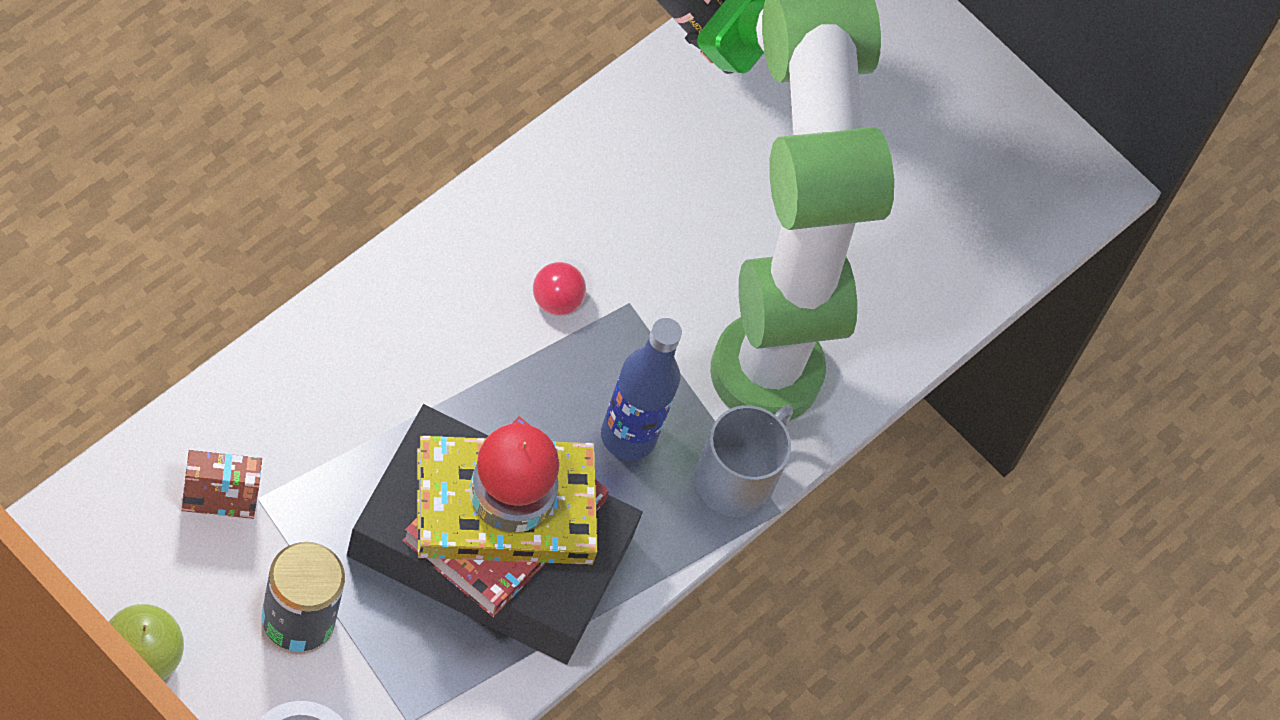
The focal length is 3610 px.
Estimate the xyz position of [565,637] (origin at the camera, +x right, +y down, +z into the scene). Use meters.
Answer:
(-0.074, 0.275, 3.581)

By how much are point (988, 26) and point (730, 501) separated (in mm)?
706

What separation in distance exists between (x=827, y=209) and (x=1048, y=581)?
48.39 inches

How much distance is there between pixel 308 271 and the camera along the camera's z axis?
181.75 inches

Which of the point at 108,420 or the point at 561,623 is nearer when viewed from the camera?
the point at 561,623

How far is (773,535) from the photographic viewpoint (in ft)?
14.935

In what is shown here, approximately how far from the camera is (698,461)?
3.747 metres

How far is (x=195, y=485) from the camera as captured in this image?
358.9 cm

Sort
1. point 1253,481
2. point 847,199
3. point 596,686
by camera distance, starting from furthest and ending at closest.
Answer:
point 1253,481 → point 596,686 → point 847,199

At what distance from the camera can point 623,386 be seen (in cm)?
364.2

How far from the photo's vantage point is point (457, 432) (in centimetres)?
365.9

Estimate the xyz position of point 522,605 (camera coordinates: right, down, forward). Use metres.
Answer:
(-0.117, 0.244, 3.582)

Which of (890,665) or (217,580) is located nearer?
(217,580)

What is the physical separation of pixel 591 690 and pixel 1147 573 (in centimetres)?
74.8

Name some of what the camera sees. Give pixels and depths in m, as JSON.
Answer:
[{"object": "box", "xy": [221, 484], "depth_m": 3.584}, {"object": "book", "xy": [478, 539], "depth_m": 3.545}]

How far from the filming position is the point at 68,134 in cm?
465.1

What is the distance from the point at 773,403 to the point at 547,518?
0.329m

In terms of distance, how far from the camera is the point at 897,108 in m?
4.013
